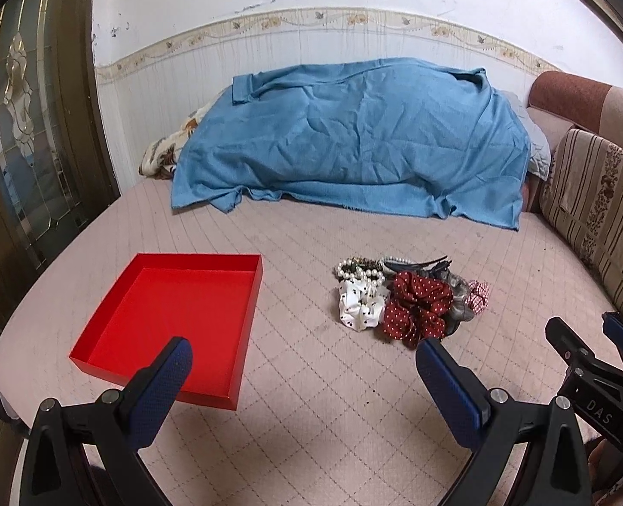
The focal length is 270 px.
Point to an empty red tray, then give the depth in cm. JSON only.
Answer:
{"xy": [171, 317], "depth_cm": 32.8}

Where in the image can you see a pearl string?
(358, 269)

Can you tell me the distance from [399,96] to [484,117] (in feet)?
0.782

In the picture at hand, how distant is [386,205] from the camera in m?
0.596

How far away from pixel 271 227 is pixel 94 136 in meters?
1.023

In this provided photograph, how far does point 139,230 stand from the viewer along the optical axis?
1.743ft

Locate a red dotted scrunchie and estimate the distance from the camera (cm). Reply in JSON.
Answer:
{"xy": [416, 307], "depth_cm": 29.4}

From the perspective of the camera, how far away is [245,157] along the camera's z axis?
0.609 meters

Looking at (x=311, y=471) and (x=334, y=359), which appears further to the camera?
(x=334, y=359)

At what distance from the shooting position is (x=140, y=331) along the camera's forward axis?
301mm

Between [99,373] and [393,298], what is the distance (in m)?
0.383

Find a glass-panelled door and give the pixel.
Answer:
(19, 124)

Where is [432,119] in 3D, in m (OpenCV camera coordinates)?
(0.289, -0.320, 0.524)

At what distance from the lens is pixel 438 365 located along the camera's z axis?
0.275ft

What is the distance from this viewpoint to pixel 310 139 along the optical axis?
59.1 centimetres

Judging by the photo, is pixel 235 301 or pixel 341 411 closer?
pixel 341 411

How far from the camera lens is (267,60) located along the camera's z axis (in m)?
0.743

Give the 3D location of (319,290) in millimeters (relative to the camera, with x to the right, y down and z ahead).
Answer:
(11, 55, 387)

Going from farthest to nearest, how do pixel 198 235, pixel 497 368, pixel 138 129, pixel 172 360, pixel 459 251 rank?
pixel 138 129, pixel 198 235, pixel 459 251, pixel 497 368, pixel 172 360

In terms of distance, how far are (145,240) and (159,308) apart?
23.9 cm

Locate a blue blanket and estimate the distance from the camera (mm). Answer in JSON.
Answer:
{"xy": [349, 138], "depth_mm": 571}

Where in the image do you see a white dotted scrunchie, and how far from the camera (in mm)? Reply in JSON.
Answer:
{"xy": [359, 303], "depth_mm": 328}

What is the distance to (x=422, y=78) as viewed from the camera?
0.575 m
